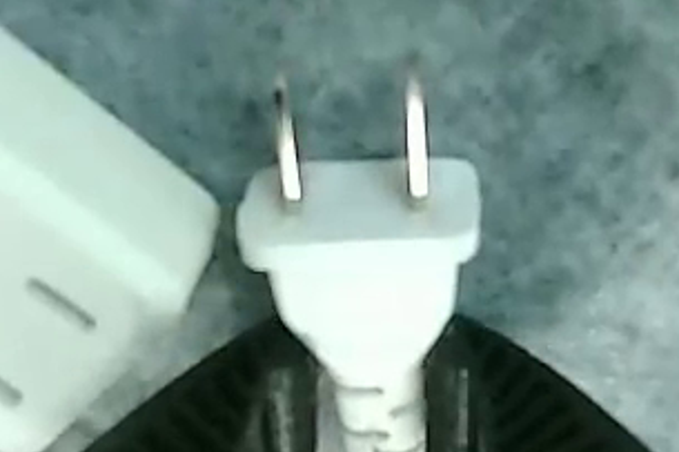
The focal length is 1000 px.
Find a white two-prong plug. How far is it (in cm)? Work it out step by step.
Position in the image: (361, 243)
Edge pixels: (238, 238), (456, 295)
Apparent size = √((456 - 238)² + (295 - 238)²) = 225 px
Physical size ≈ 2.3 cm
Depth = focal length × physical size / apparent size = 1000 × 2.3 / 225 = 10.2 cm
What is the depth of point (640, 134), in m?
0.102
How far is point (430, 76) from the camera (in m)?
0.100
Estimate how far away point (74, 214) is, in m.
0.095
